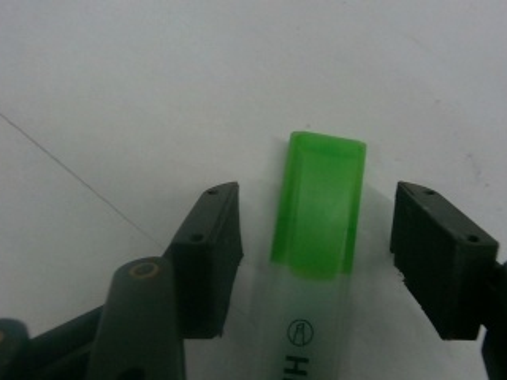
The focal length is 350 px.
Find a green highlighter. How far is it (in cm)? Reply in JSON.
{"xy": [316, 227], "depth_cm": 9.7}
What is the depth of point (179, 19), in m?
0.118
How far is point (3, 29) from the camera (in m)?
0.114
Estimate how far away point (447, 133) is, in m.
0.119
